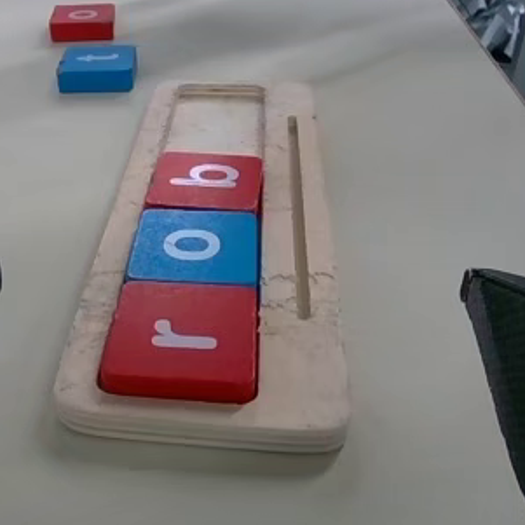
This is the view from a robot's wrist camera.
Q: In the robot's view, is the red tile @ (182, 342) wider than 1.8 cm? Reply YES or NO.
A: YES
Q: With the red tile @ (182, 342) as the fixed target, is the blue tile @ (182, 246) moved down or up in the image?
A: down
